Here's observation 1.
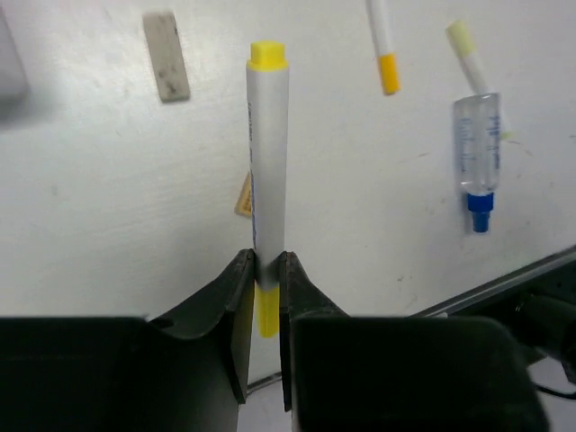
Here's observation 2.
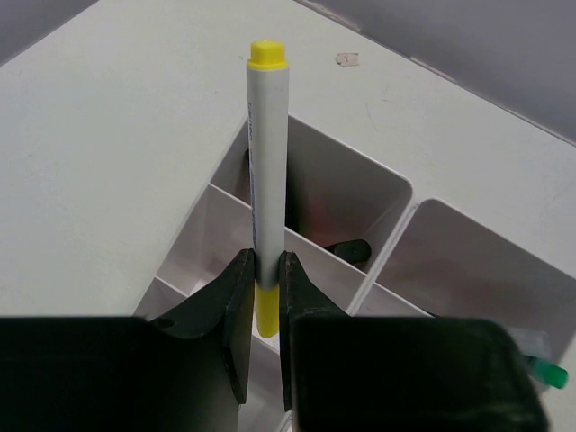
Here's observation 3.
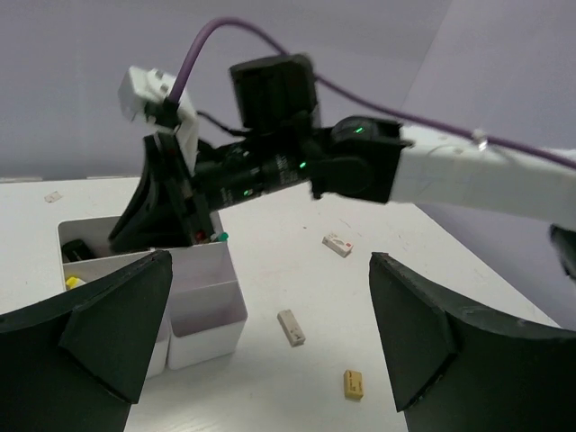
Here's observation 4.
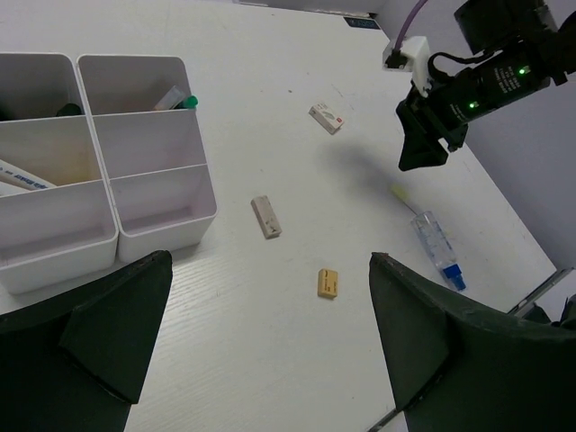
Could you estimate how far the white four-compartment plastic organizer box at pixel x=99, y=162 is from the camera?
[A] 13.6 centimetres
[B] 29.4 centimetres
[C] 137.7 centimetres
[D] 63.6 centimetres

[B]

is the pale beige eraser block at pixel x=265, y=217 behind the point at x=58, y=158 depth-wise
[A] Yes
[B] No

[A]

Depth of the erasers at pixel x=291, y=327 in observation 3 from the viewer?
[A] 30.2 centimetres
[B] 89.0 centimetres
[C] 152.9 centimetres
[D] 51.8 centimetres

[D]

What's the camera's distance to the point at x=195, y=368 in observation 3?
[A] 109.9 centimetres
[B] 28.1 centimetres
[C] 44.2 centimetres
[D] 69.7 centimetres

[C]

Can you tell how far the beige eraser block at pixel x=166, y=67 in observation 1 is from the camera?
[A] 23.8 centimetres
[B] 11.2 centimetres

[A]

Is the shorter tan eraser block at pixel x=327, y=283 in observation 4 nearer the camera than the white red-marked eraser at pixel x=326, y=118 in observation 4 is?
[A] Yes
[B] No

[A]

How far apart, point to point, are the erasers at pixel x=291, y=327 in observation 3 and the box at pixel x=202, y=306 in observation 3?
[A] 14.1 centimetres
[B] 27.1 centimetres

[A]

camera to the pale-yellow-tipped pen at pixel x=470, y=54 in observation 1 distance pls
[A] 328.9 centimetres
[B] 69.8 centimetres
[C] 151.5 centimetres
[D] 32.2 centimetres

[D]

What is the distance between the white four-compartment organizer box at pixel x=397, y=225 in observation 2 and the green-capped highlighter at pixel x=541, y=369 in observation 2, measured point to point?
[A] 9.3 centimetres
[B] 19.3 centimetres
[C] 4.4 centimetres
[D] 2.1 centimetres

[A]

